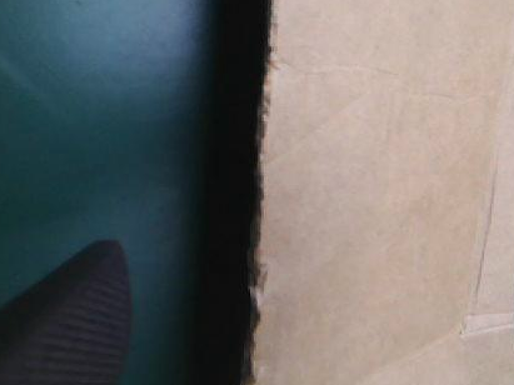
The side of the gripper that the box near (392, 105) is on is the right.
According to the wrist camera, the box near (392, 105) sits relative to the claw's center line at 1.1 cm up.
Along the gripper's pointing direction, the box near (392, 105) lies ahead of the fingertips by 7.6 cm.
